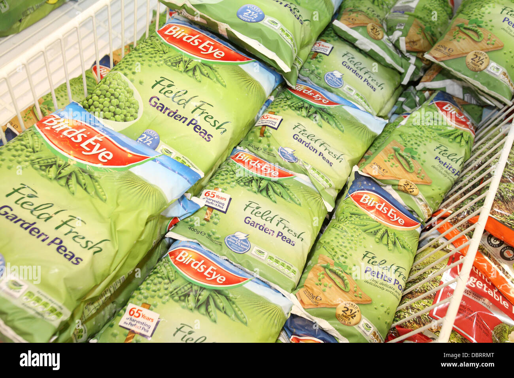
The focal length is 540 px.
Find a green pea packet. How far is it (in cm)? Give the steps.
Location: (199, 303)
Opposite edges: (104, 326), (288, 299)
Span in the image = √((288 - 104)² + (326 - 299)²) = 186 px
Actual span ≈ 19.0 cm
Depth = focal length × actual span / span in the image = 540 × 19.0 / 186 = 55.2 cm
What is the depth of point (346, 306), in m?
0.58
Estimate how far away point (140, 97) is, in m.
0.60
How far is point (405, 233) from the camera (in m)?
0.65
